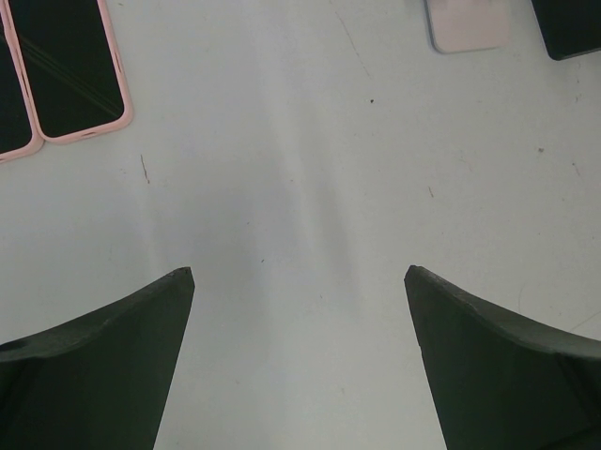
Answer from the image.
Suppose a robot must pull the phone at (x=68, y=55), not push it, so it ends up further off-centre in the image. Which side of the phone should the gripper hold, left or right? left
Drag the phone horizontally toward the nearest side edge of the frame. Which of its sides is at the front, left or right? left
